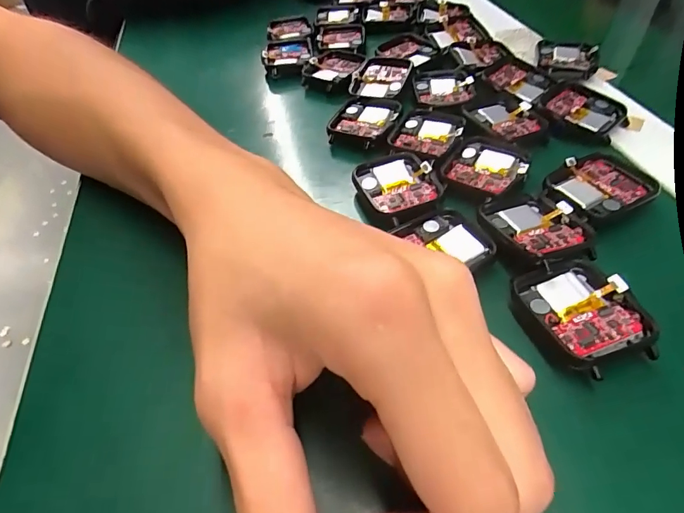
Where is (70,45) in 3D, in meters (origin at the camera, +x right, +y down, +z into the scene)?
(-0.162, -0.126, 0.258)

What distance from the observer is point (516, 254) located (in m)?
0.177

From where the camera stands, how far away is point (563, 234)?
0.612 feet

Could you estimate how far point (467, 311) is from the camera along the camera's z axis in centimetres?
10.7

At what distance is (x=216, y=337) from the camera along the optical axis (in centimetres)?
12.1

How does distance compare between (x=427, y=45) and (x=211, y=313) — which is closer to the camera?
(x=211, y=313)

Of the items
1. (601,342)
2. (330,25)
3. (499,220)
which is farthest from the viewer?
(330,25)

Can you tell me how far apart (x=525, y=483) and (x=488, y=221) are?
0.118m

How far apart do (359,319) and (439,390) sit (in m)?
0.022

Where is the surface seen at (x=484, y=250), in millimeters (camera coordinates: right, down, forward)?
(61, -3, 185)

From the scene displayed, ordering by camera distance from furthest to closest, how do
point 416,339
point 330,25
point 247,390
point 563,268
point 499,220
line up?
point 330,25 → point 499,220 → point 563,268 → point 247,390 → point 416,339

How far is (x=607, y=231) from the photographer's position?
0.189 meters

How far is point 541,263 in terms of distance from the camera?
173mm

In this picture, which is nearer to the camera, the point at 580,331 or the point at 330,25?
the point at 580,331

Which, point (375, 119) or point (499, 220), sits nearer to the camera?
point (499, 220)

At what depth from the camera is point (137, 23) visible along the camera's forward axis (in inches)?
17.47

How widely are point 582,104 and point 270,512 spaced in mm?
267

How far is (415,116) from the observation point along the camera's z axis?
0.256 m

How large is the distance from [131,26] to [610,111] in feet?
1.478

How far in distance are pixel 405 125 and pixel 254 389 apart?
0.187m

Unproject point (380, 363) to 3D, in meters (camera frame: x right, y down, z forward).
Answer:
(0.008, 0.023, 0.091)

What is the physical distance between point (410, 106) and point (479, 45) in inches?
3.75

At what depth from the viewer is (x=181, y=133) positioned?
184mm
